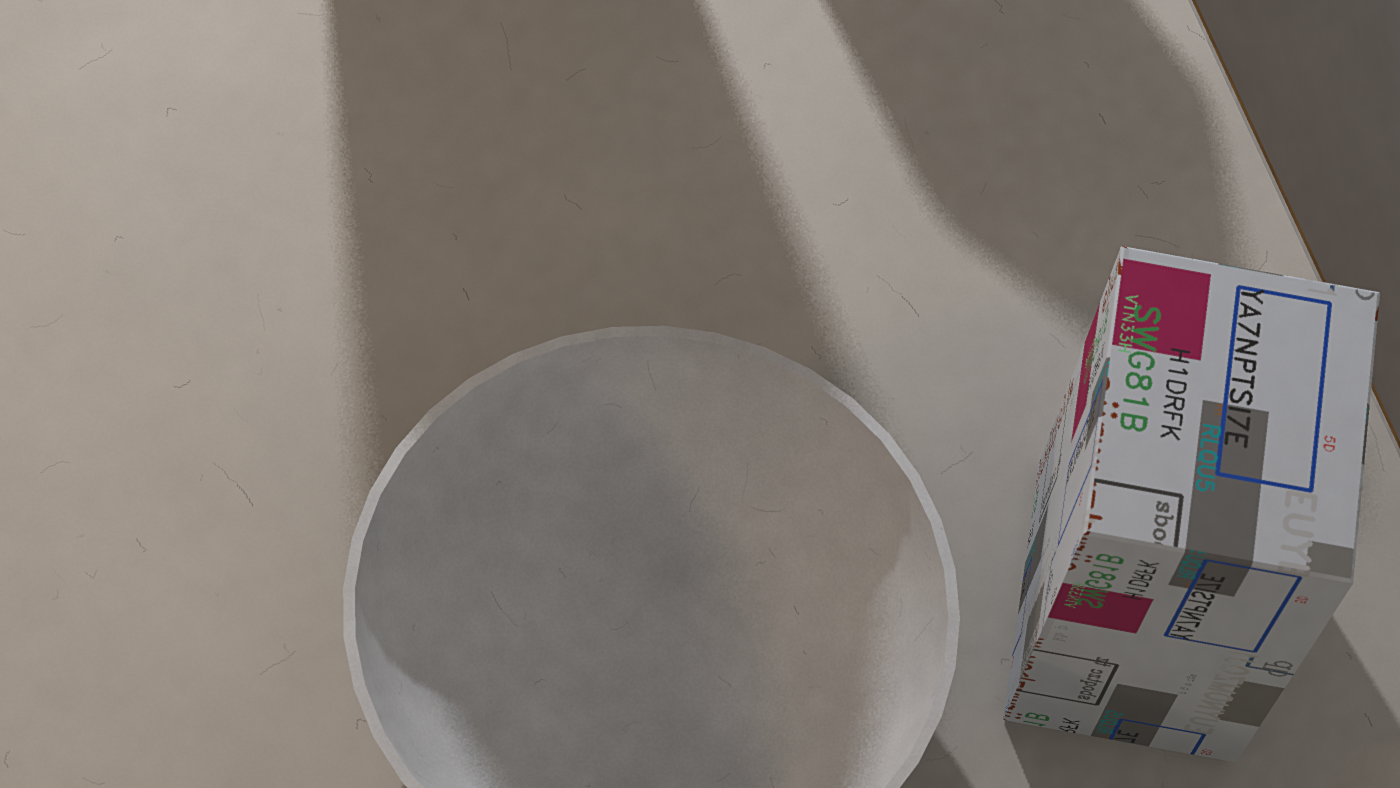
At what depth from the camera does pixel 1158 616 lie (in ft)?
2.62

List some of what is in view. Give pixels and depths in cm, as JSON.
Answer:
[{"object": "box", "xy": [1194, 504], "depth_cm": 76.5}]

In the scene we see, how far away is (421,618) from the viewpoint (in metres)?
0.86

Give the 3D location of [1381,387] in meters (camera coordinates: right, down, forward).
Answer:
(0.351, -0.003, 1.659)

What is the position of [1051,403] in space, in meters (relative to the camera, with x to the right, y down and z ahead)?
(0.101, 0.003, 0.924)

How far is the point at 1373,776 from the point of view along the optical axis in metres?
0.88

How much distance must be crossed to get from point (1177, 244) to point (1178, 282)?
16.1 centimetres

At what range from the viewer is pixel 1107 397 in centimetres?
77.5

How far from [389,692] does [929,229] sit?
0.731 ft

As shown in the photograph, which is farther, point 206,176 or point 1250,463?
point 206,176

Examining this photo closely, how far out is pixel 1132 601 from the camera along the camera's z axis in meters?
0.79

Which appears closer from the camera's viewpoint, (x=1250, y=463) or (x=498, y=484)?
(x=1250, y=463)

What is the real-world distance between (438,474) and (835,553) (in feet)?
0.36

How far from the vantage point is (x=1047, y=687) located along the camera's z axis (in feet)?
2.80

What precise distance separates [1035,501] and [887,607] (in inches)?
2.60

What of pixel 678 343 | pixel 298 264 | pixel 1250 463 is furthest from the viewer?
pixel 298 264

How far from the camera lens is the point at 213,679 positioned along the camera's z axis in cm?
87.4

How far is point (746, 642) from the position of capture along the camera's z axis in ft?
2.90
